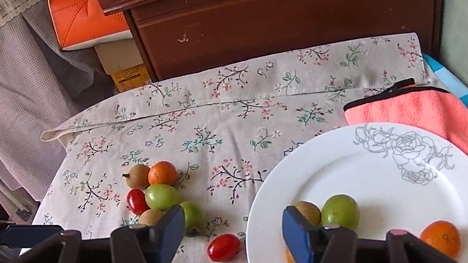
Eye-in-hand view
Suppose the image is cut in two down the middle and only the right piece is saved. Is the part of the white plate at (406, 178) in the saved piece? Answer in JSON.
=> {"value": "yes"}
With zero at the image's left edge, would a horizontal ruler reading at the small red tomato at (225, 245) exceed one at the green fruit at (341, 209)? Answer in JSON.
=> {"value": "no"}
For someone looking through this camera's viewfinder, is the green fruit at (341, 209) on their right or left? Answer in JSON.
=> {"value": "right"}
